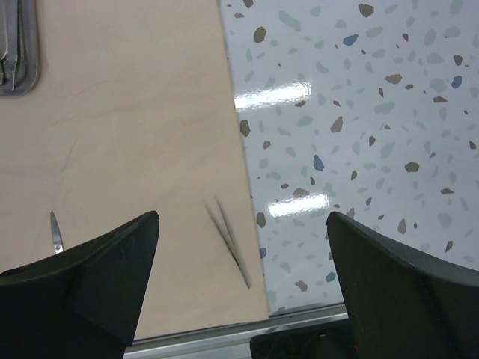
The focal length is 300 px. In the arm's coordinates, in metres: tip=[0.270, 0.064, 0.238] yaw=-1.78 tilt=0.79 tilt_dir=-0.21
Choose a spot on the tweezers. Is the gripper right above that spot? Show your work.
Tweezers: at (227, 235)
Spot straight below the gripper: (243, 182)
Gap right in the image ≈ -0.021 m
Gap up in the image ≈ -0.071 m
Image right, in the arm's axes = (cos(yaw), sin(yaw)) = (cos(-1.78), sin(-1.78)) = (-0.208, -0.978)
Image up, in the arm's axes = (-sin(yaw), cos(yaw)) = (0.978, -0.208)
Move = gap right * image right + gap up * image up = -0.021 * (-0.208, -0.978) + (-0.071) * (0.978, -0.208) = (-0.065, 0.035) m
Goal = tip + move = (0.270, 0.064) + (-0.065, 0.035) = (0.205, 0.099) m
Length of the move = sqrt((-0.065)^2 + 0.035^2) = 0.074 m
Lined up (within 0.02 m)? 0.074 >= 0.02, so no
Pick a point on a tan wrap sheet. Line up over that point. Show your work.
Tan wrap sheet: at (123, 132)
Spot straight below the gripper: (243, 182)
Gap right in the image ≈ -0.147 m
Gap up in the image ≈ 0.062 m
Image right, in the arm's axes = (cos(yaw), sin(yaw)) = (cos(-1.78), sin(-1.78)) = (-0.208, -0.978)
Image up, in the arm's axes = (-sin(yaw), cos(yaw)) = (0.978, -0.208)
Move = gap right * image right + gap up * image up = -0.147 * (-0.208, -0.978) + 0.062 * (0.978, -0.208) = (0.091, 0.131) m
Goal = tip + move = (0.270, 0.064) + (0.091, 0.131) = (0.361, 0.195) m
Length of the move = sqrt(0.091^2 + 0.131^2) = 0.160 m
Lined up to begin with (within 0.02 m)? 0.160 >= 0.02, so no
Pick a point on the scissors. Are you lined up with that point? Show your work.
Scissors: at (55, 229)
Spot straight below the gripper: (243, 182)
Gap right in the image ≈ -0.242 m
Gap up in the image ≈ -0.063 m
Image right, in the arm's axes = (cos(yaw), sin(yaw)) = (cos(-1.78), sin(-1.78)) = (-0.208, -0.978)
Image up, in the arm's axes = (-sin(yaw), cos(yaw)) = (0.978, -0.208)
Move = gap right * image right + gap up * image up = -0.242 * (-0.208, -0.978) + (-0.063) * (0.978, -0.208) = (-0.011, 0.250) m
Goal = tip + move = (0.270, 0.064) + (-0.011, 0.250) = (0.259, 0.314) m
Length of the move = sqrt((-0.011)^2 + 0.250^2) = 0.250 m
Lined up (within 0.02 m)? 0.250 >= 0.02, so no
